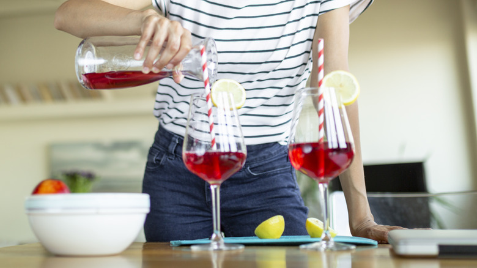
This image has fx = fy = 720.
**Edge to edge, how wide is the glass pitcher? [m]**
0.085

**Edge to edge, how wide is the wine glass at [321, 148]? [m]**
0.093

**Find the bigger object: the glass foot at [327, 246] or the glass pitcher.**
glass pitcher

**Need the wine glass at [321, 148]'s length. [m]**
0.233

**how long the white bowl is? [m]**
0.155

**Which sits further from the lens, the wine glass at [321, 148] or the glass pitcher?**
glass pitcher

